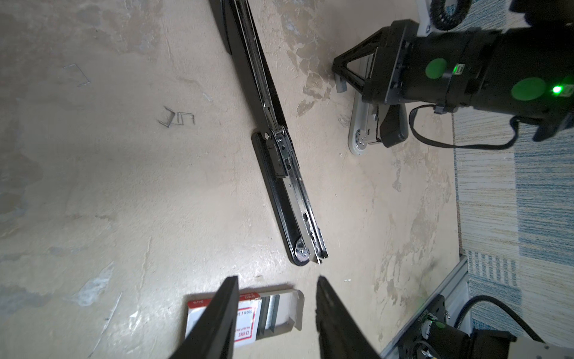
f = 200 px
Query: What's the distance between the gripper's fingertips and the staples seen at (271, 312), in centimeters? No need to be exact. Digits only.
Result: 14
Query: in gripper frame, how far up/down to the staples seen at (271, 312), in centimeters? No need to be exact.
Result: 13 down
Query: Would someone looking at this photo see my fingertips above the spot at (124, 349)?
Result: yes
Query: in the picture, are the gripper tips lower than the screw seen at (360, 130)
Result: yes
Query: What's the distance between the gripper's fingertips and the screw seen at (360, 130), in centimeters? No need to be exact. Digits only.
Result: 26
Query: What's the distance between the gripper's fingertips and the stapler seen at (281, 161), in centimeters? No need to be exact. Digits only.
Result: 12
